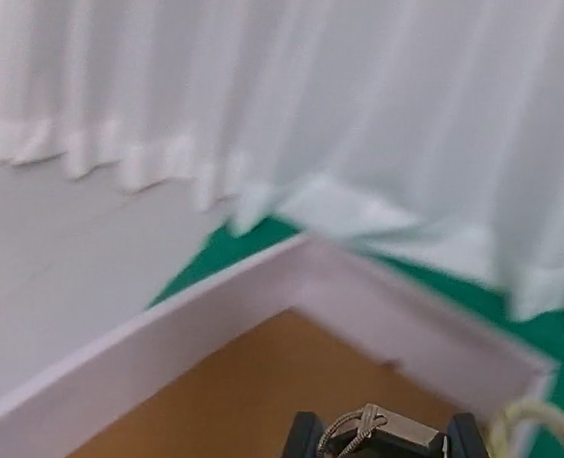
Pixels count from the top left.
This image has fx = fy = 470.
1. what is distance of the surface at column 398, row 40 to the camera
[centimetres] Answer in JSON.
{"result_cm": 56.8}
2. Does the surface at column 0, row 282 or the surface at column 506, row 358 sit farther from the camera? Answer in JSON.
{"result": "surface at column 0, row 282"}
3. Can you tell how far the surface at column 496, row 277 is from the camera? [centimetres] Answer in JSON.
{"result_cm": 64.1}
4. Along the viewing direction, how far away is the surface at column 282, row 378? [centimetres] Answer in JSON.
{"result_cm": 46.0}
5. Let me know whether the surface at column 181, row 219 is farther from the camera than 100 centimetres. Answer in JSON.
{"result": false}
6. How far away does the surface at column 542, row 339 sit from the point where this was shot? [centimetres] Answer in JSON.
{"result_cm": 56.8}
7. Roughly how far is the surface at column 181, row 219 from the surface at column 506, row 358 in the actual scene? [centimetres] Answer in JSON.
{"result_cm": 50.5}
